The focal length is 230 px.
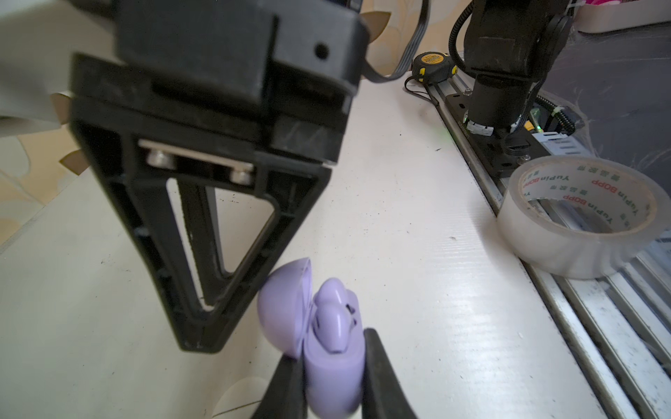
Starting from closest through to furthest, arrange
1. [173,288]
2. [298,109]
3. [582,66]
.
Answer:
[298,109], [173,288], [582,66]

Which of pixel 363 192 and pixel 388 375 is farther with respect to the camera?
pixel 363 192

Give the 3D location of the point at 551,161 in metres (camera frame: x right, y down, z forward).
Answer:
(0.201, -0.042, 0.218)

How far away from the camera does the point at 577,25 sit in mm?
486

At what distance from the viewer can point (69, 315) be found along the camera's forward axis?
0.849 ft

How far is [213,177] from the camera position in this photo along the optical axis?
0.070 meters

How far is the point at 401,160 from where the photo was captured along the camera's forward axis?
33.1 cm

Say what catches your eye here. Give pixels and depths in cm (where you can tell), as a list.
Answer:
- clear tape roll [581, 217]
- lilac case [337, 384]: 6.9 cm

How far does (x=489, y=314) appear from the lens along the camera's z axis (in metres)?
0.190

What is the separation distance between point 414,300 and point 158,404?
0.738ft

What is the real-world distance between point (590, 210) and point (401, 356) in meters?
0.221

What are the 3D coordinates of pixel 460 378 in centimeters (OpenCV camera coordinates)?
(9.0, 11.3, 16.7)

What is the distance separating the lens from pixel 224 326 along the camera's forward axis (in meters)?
0.087

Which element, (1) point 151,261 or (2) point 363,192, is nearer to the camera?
(1) point 151,261

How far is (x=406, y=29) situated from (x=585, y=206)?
0.490 meters

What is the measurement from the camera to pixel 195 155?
6.1cm

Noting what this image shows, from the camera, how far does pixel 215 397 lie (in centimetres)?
18.5

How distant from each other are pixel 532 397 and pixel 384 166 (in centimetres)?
25.2
